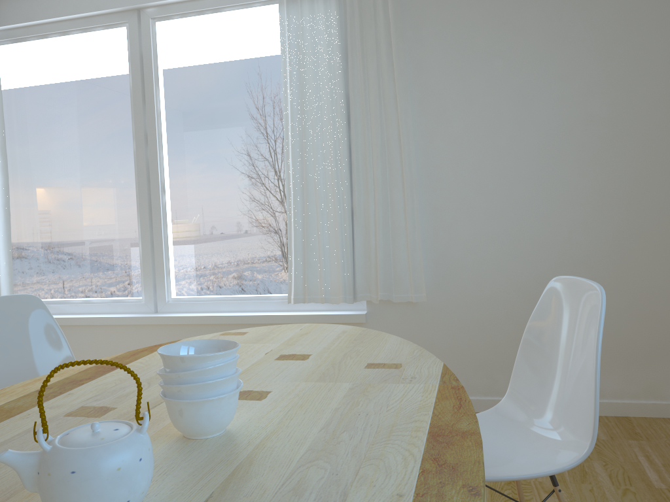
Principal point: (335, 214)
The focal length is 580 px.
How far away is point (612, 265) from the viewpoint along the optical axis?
2.94 m

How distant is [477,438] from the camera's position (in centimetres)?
97

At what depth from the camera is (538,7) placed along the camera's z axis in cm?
301

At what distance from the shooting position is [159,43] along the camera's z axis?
143 inches

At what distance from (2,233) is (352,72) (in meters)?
2.51

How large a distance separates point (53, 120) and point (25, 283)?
112 cm

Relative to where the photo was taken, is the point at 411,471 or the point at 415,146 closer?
the point at 411,471

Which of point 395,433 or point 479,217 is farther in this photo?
point 479,217

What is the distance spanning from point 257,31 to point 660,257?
2.54 m

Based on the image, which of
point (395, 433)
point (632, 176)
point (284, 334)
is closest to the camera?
point (395, 433)

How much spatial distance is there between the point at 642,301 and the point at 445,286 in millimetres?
975

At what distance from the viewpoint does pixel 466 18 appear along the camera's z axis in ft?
10.2

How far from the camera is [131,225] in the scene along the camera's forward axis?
12.2ft

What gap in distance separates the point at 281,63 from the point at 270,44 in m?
0.13

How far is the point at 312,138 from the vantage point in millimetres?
3222

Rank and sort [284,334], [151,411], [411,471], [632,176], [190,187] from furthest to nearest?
[190,187] → [632,176] → [284,334] → [151,411] → [411,471]

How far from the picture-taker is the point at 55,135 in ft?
12.6

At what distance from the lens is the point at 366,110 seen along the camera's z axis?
10.4 ft

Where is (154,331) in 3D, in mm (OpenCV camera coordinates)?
(-1120, 727, 3585)

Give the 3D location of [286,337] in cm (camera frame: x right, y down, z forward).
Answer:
(-15, 39, 185)

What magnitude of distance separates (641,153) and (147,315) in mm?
2931

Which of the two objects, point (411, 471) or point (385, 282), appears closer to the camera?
point (411, 471)

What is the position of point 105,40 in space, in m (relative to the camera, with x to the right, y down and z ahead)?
(-1.48, -1.12, 3.74)
